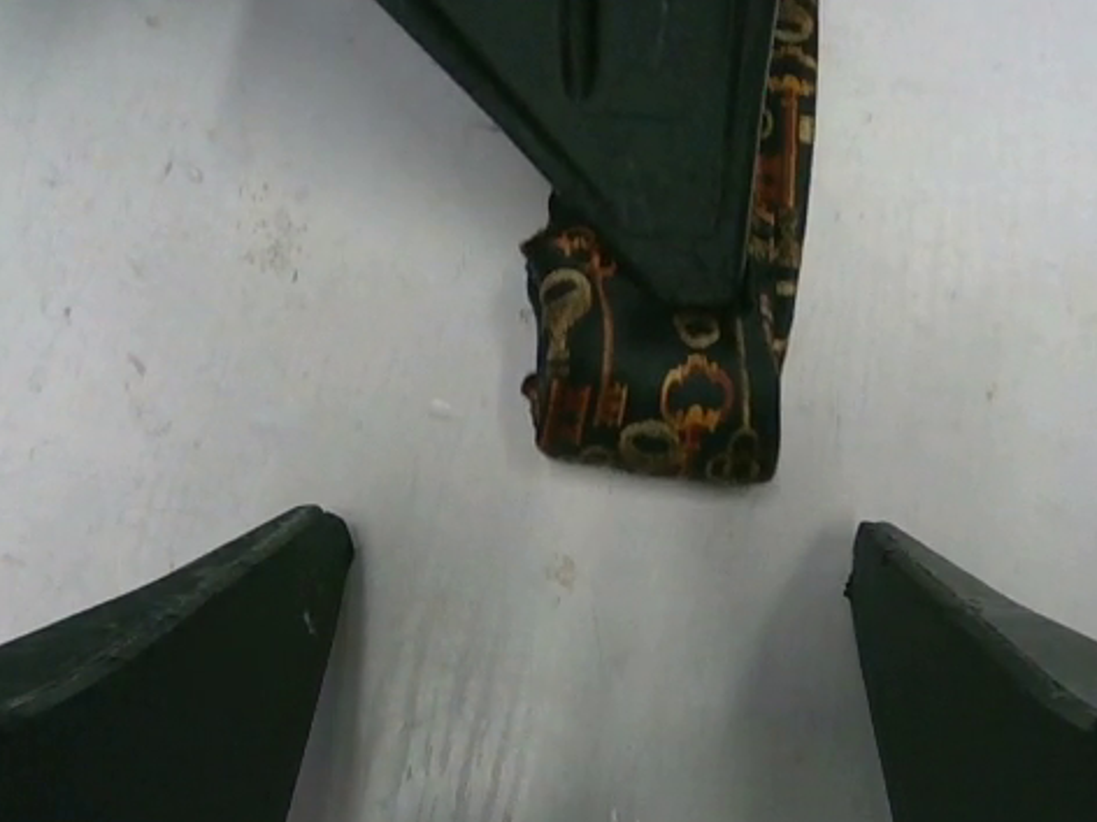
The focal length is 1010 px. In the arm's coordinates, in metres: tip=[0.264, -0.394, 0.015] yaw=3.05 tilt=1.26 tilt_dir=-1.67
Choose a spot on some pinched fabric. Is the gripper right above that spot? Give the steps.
Pinched fabric: at (656, 386)
Spot straight below the gripper: (592, 545)
Gap right in the image ≈ 0.008 m
Gap up in the image ≈ 0.019 m
Image right, in the arm's axes = (cos(yaw), sin(yaw)) = (cos(3.05), sin(3.05)) = (-0.996, 0.091)
Image up, in the arm's axes = (-sin(yaw), cos(yaw)) = (-0.091, -0.996)
Move = gap right × image right + gap up × image up = 0.008 × (-0.996, 0.091) + 0.019 × (-0.091, -0.996) = (-0.010, -0.018) m
Target = tip + move = (0.264, -0.394) + (-0.010, -0.018) = (0.254, -0.412) m
Length of the move = √((-0.010)² + (-0.018)²) = 0.021 m
Lined up (within 0.02 m)? 0.021 ≥ 0.02, so no
